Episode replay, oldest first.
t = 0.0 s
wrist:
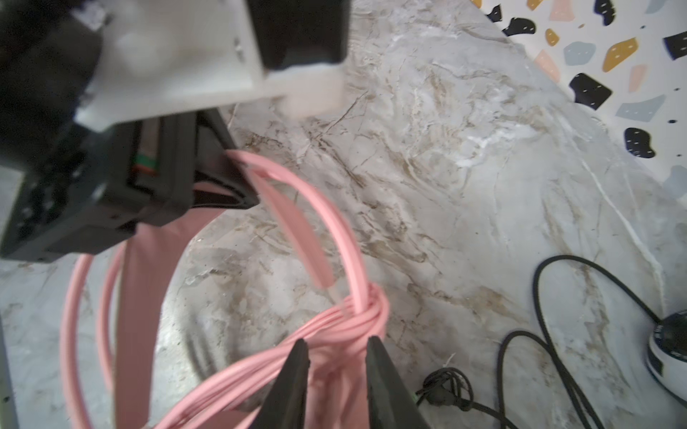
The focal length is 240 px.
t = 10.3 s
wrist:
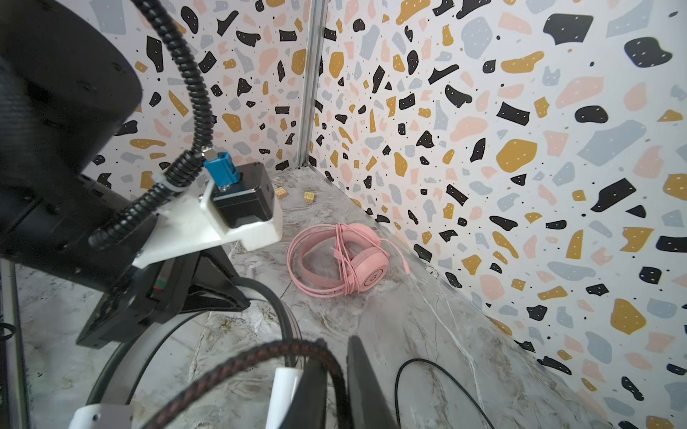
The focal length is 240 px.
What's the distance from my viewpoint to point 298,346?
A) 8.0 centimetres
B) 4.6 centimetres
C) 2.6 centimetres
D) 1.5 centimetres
A
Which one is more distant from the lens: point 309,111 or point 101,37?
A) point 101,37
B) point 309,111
B
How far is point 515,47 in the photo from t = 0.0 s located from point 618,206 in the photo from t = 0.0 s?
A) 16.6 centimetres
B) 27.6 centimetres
B
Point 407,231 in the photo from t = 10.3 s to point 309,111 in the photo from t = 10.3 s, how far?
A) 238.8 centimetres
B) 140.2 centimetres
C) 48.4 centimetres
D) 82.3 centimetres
C
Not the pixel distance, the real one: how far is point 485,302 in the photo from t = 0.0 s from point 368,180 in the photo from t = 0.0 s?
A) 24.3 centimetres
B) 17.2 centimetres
B
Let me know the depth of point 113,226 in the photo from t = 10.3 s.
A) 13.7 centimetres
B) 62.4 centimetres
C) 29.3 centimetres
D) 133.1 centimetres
A
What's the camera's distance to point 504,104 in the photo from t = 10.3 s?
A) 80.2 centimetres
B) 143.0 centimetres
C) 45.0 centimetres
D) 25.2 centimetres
C
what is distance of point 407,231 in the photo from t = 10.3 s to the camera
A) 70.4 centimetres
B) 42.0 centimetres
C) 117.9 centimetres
A
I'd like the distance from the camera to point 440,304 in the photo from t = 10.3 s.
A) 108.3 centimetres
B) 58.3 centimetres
B
